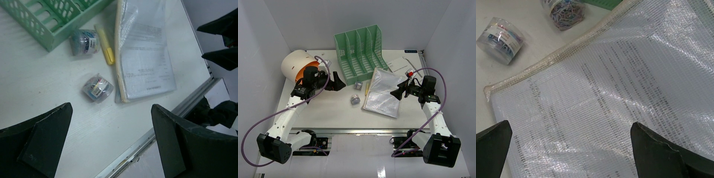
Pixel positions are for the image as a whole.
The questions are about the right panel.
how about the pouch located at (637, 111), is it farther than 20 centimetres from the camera yes
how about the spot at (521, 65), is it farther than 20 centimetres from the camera yes
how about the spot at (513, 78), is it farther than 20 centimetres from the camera yes
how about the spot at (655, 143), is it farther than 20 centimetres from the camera no
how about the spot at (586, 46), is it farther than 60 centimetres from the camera no
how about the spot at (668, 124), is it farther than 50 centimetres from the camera no
